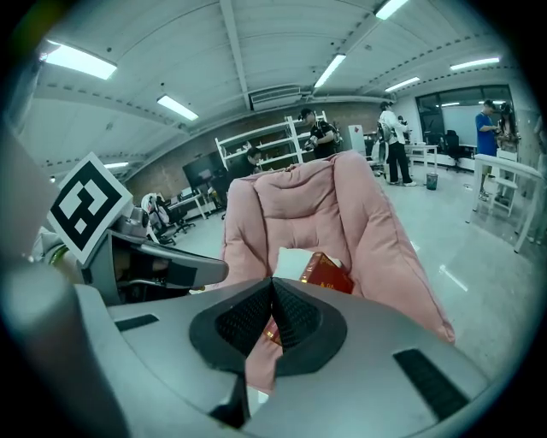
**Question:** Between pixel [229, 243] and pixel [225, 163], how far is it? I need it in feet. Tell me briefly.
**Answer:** The 3D distance between pixel [225, 163] and pixel [229, 243] comes to 11 ft.

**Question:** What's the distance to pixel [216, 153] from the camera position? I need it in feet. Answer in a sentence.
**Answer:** From the look of it, pixel [216, 153] is 10 ft from the camera.

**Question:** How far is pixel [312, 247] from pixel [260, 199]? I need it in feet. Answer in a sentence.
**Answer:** Measured in 3D, the distance from pixel [312, 247] to pixel [260, 199] is 1 ft.

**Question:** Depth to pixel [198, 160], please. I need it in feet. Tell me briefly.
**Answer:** In camera coordinates, pixel [198, 160] has a depth of 10 ft.

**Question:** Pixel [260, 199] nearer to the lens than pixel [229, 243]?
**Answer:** No

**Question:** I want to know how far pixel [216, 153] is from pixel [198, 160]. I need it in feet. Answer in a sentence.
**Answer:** Pixel [198, 160] lies at a distance from pixel [216, 153] of about 2 ft.

